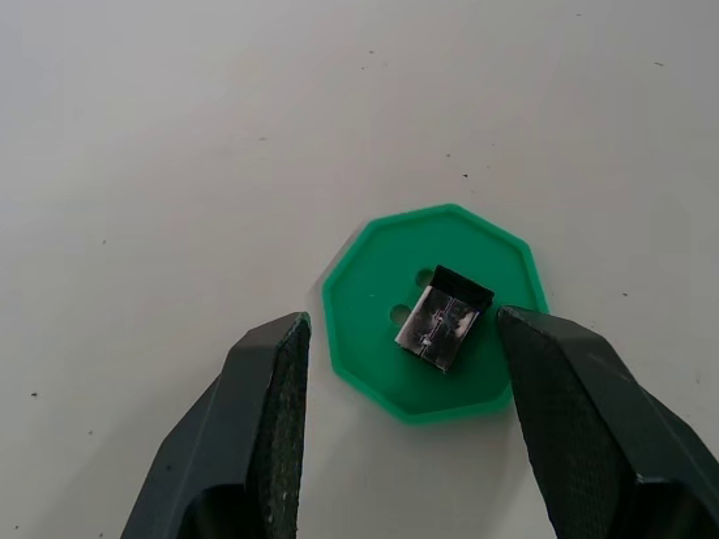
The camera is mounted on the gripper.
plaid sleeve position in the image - not found
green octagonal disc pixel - (369, 278)
